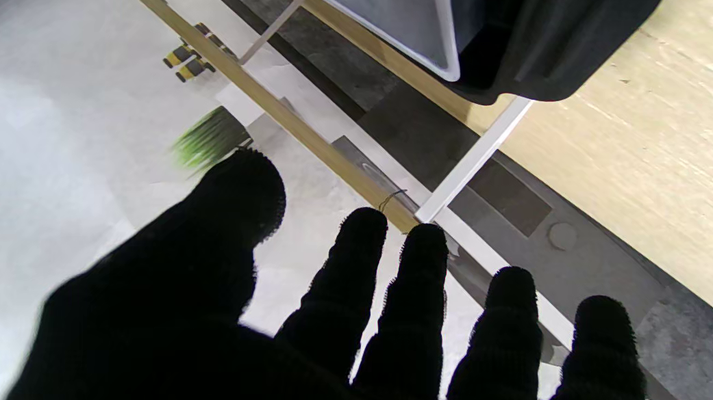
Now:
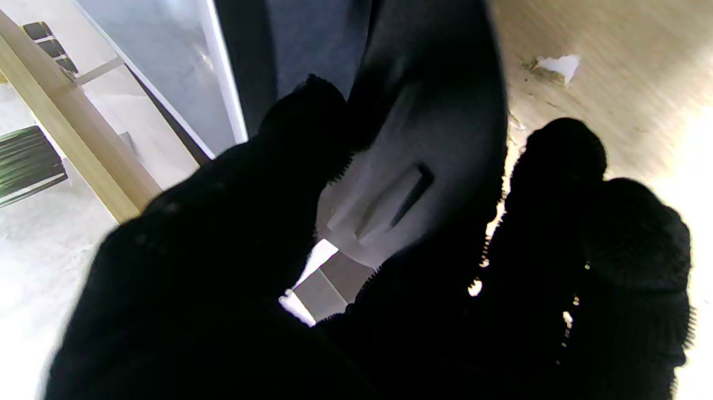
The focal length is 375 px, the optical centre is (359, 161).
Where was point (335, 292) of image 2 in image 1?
[493, 205]
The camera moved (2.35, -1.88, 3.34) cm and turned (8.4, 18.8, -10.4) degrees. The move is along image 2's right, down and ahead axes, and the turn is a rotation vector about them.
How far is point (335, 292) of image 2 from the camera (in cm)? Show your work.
In image 1: (493, 205)
Lens distortion: small
Corrected for the turn = (493, 205) rotated by (-8.4, -18.8, 10.4) degrees = (352, 270)
Disparity in y = 270 − 292 = -22 px
Pixels from centre = 270 − 161 = 109 px
Depth = (focal length × move down − pixels from centre × move ahead) / disparity = (375 × (-1.88) − 109 × 3.34) / (-22) = (-705 − 364.06) / (-22) = -1069.06 / (-22) = 48.6 cm
